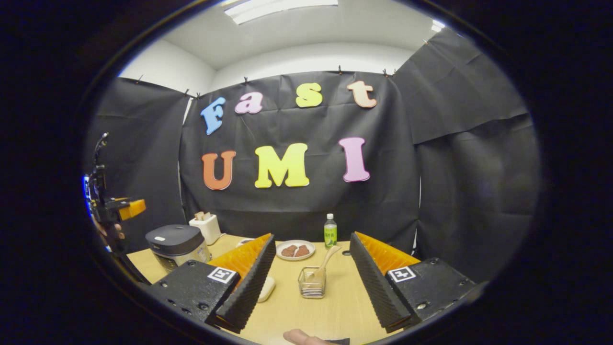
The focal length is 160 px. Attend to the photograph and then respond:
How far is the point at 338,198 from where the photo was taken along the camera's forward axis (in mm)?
944

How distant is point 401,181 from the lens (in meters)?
0.902

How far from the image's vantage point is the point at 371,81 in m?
0.958

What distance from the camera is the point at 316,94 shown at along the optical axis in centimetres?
99.9

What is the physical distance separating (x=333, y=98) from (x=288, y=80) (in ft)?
1.347

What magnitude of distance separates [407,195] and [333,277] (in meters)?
0.774

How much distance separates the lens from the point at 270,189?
996mm

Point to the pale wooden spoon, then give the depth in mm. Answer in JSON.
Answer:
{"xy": [325, 261], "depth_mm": 413}

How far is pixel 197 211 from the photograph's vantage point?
0.973m

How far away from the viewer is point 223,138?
1019 millimetres

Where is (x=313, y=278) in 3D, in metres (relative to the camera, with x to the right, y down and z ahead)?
(0.011, 0.353, 0.375)

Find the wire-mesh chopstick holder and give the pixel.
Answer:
(312, 287)

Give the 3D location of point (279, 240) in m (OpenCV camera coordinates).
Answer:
(-0.206, 0.495, 0.955)

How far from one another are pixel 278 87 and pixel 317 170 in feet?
2.621

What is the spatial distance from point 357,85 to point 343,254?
1.280 m

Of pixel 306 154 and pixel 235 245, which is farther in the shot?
pixel 306 154

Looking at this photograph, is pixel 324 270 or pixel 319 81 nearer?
pixel 324 270

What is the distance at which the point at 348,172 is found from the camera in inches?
37.18

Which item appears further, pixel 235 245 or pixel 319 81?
pixel 319 81
